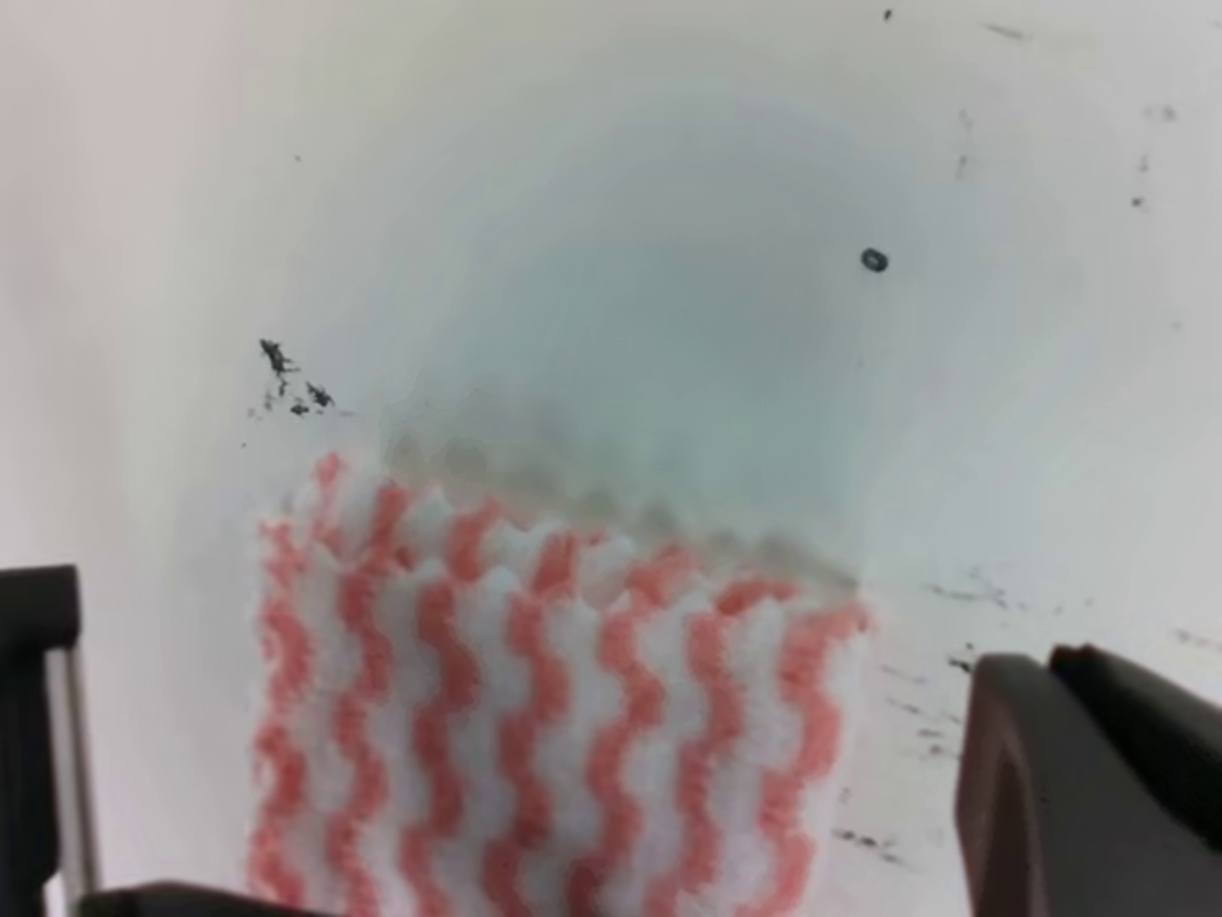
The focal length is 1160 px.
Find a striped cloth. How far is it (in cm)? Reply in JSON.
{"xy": [524, 717], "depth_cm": 19.2}
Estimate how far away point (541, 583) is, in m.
0.190
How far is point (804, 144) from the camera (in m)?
0.175
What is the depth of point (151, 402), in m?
0.207
